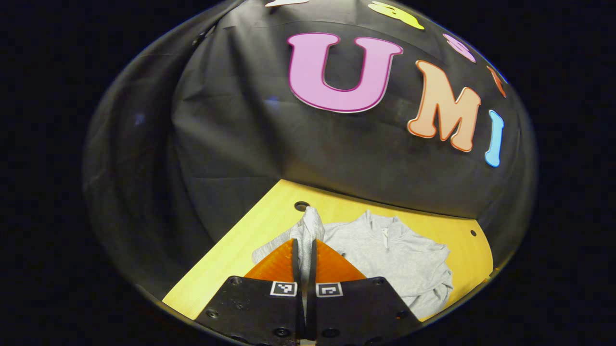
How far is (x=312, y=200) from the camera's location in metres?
0.53

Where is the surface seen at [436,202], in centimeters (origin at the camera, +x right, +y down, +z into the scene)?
(53.0, 12.6, 46.6)

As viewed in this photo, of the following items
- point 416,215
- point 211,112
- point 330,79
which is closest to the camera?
point 330,79

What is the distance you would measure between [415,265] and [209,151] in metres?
0.77

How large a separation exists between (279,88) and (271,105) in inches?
2.59

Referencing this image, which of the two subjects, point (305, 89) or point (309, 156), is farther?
point (309, 156)

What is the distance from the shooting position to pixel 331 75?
349mm

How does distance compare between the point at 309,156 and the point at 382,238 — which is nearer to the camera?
the point at 382,238

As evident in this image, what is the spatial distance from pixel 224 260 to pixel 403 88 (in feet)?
2.25

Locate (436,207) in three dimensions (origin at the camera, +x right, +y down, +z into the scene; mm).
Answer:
(545, 155, 471)

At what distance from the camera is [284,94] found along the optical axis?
1.339ft

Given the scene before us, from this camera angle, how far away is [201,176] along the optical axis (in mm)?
519

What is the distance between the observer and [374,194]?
530 millimetres

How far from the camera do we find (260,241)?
1.104ft

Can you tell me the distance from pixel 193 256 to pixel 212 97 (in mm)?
858

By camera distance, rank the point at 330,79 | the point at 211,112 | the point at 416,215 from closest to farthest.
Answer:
the point at 330,79 → the point at 211,112 → the point at 416,215

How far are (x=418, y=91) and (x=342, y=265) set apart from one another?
20.26 inches

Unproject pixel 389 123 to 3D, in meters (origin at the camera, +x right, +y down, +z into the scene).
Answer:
(0.238, -0.173, 0.383)

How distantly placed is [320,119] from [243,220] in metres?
0.40

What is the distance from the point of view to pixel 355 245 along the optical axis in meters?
0.34

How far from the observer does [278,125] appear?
0.47 meters

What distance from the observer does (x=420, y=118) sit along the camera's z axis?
34.4 cm
